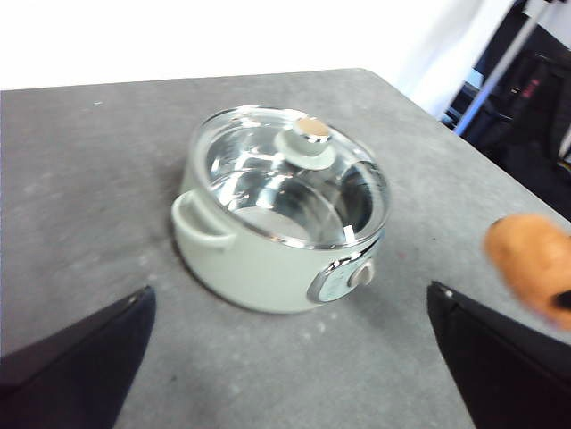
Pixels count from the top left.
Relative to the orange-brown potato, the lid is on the left in the image.
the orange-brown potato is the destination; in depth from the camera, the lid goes closer
